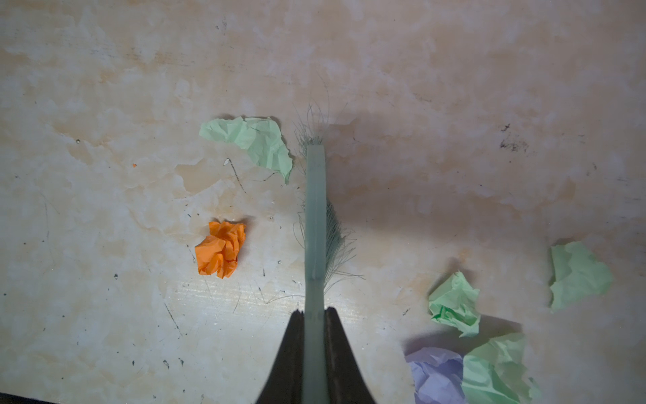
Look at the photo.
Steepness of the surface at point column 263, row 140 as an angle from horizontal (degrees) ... 1
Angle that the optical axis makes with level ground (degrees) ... 88
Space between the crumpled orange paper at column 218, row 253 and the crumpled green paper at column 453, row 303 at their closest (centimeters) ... 17.2
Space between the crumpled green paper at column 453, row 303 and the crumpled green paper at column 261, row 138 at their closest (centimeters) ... 16.3
